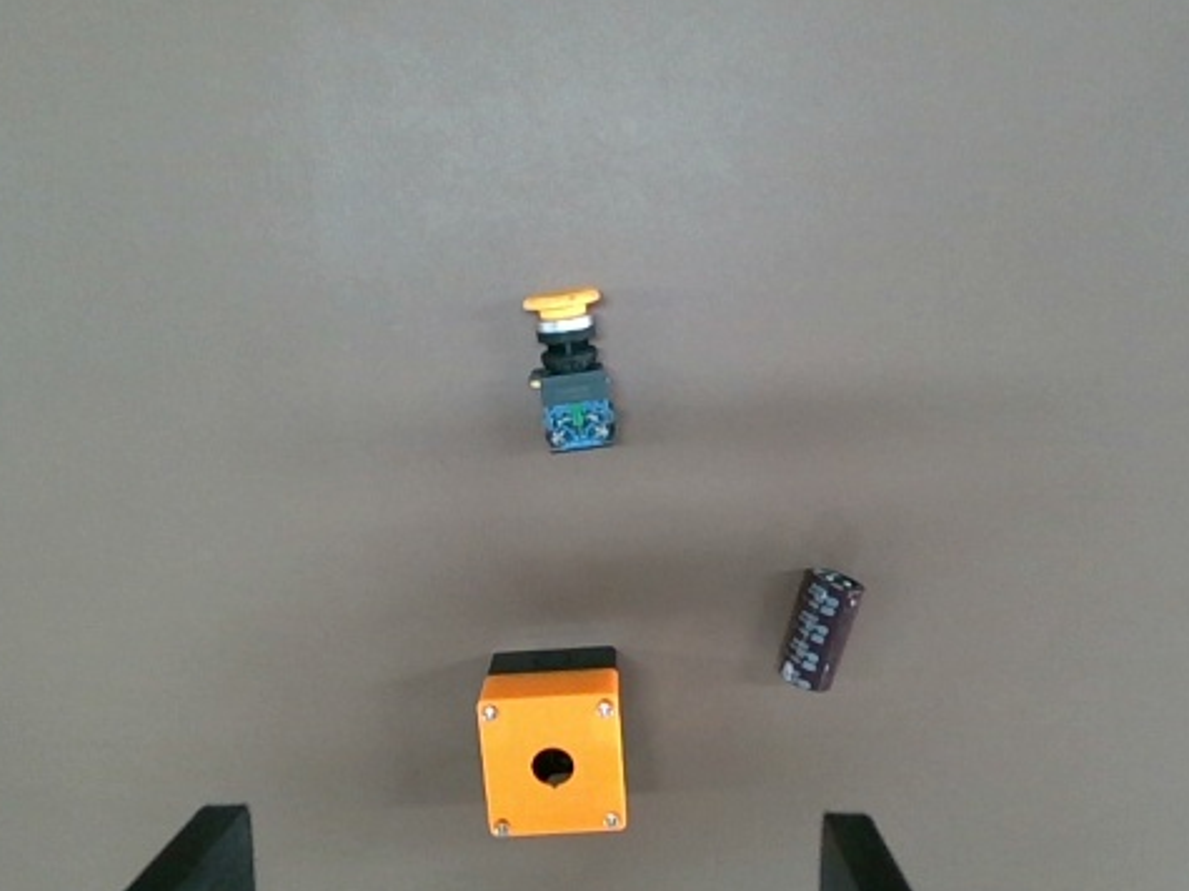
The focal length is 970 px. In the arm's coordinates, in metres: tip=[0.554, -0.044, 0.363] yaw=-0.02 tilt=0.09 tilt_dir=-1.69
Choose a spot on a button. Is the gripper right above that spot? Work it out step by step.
Button: pixel (566, 369)
Where the gripper would land: (588, 460)
Error right in the image ~ -0.009 m
Error up in the image ~ 0.051 m
Image right, in the arm's axes = (cos(yaw), sin(yaw)) = (cos(-0.02), sin(-0.02)) = (1.000, -0.020)
Image up, in the arm's axes = (-sin(yaw), cos(yaw)) = (0.020, 1.000)
Move = error right * image right + error up * image up = -0.009 * (1.000, -0.020) + 0.051 * (0.020, 1.000) = (-0.008, 0.051) m
Target = tip + move = (0.554, -0.044) + (-0.008, 0.051) = (0.546, 0.007) m
Length of the move = sqrt((-0.008)**2 + 0.051**2) = 0.052 m
Lined up (within 0.02 m)? 0.052 >= 0.02, so no
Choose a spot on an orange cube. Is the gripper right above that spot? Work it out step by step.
Orange cube: pixel (551, 747)
Where the gripper would land: (588, 460)
Error right in the image ~ -0.019 m
Error up in the image ~ -0.139 m
Image right, in the arm's axes = (cos(yaw), sin(yaw)) = (cos(-0.02), sin(-0.02)) = (1.000, -0.020)
Image up, in the arm's axes = (-sin(yaw), cos(yaw)) = (0.020, 1.000)
Move = error right * image right + error up * image up = -0.019 * (1.000, -0.020) + (-0.139) * (0.020, 1.000) = (-0.022, -0.139) m
Target = tip + move = (0.554, -0.044) + (-0.022, -0.139) = (0.532, -0.183) m
Length of the move = sqrt((-0.022)**2 + (-0.139)**2) = 0.141 m
Lined up (within 0.02 m)? 0.141 >= 0.02, so no
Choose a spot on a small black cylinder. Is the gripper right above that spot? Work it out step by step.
Small black cylinder: pixel (817, 626)
Where the gripper would land: (588, 460)
Error right in the image ~ 0.122 m
Error up in the image ~ -0.089 m
Image right, in the arm's axes = (cos(yaw), sin(yaw)) = (cos(-0.02), sin(-0.02)) = (1.000, -0.020)
Image up, in the arm's axes = (-sin(yaw), cos(yaw)) = (0.020, 1.000)
Move = error right * image right + error up * image up = 0.122 * (1.000, -0.020) + (-0.089) * (0.020, 1.000) = (0.120, -0.091) m
Target = tip + move = (0.554, -0.044) + (0.120, -0.091) = (0.674, -0.135) m
Length of the move = sqrt(0.120**2 + (-0.091)**2) = 0.151 m
Lined up (within 0.02 m)? 0.151 >= 0.02, so no
